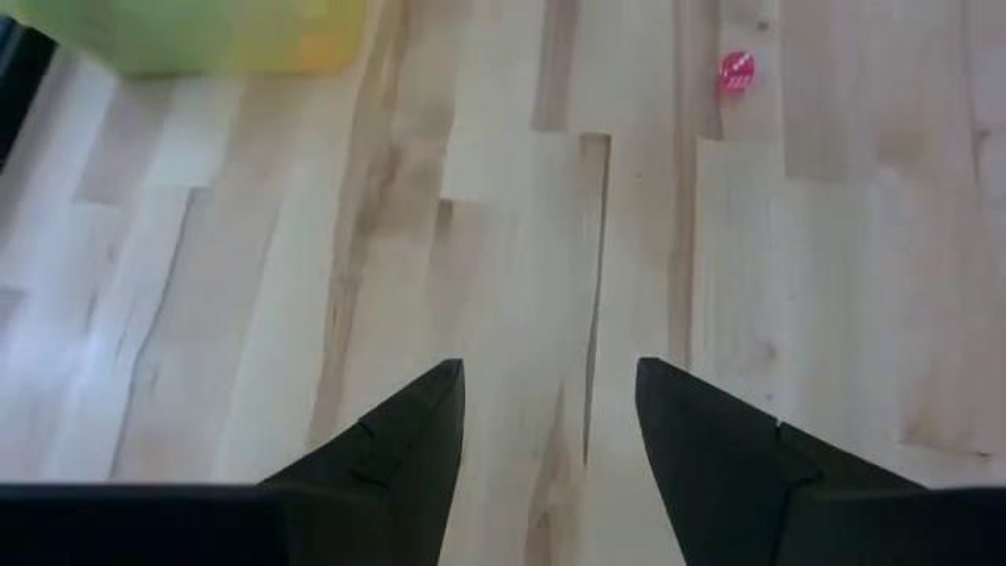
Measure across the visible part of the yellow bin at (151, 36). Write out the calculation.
Actual size ≈ 16.5 cm
Opposite edges: (54, 37), (360, 37)
Apparent size = 360 − 54 = 306 px
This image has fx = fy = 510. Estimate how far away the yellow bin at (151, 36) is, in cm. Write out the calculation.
Depth = focal length × actual size / apparent size = 510 × 16.5 / 306 = 27.5 cm
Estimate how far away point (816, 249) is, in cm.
24.1
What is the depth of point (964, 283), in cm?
22.9
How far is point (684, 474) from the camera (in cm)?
8.5
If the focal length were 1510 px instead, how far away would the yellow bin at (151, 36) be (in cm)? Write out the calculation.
Depth = focal length × actual size / apparent size = 1510 × 16.5 / 306 = 81.4 cm
